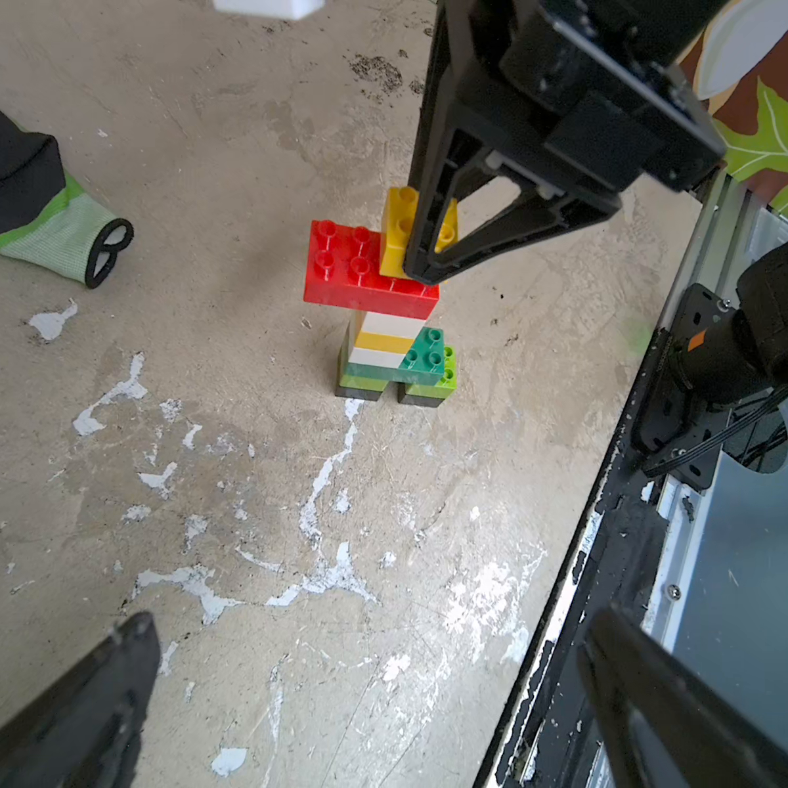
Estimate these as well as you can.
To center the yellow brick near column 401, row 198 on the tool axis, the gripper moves 1 centimetre right and 7 centimetres up.
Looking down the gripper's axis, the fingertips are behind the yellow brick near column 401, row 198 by 14 centimetres.
